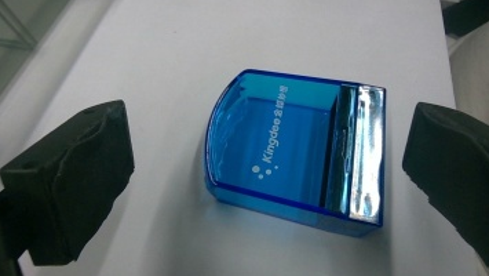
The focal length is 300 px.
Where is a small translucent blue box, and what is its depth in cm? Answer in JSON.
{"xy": [294, 163], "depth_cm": 11.3}
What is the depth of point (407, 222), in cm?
10.5
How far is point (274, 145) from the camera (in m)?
0.117
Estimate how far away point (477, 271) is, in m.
0.098
